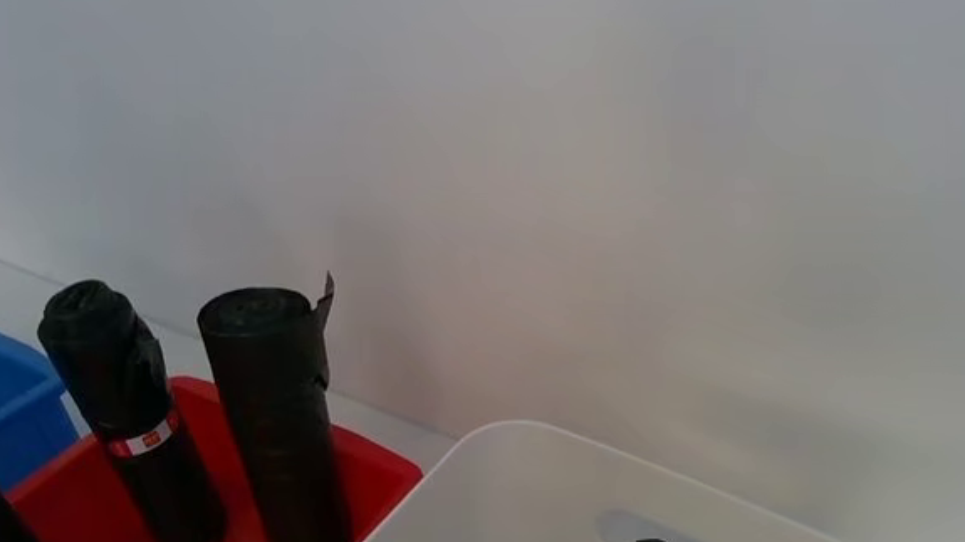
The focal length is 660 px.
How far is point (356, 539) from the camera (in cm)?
36.5
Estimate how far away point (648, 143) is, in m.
0.273
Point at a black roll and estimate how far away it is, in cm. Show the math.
Pixel: (106, 354)
Opposite edges: (100, 439), (171, 398)
Span in pixels = sqrt((171 - 100)**2 + (439 - 398)**2) = 82 px
Real span ~ 3.8 cm
Depth = focal length * real span / span in pixels = 660 * 3.8 / 82 = 30.6 cm
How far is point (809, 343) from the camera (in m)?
0.290
